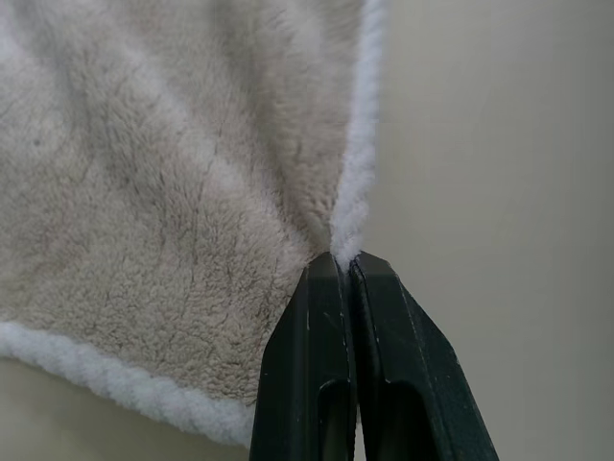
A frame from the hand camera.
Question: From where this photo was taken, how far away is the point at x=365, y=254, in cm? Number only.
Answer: 8.2

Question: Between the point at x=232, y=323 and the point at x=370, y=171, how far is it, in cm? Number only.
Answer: 5.0

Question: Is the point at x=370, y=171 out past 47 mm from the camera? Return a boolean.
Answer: True

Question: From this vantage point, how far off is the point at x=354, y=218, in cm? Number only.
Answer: 9.0

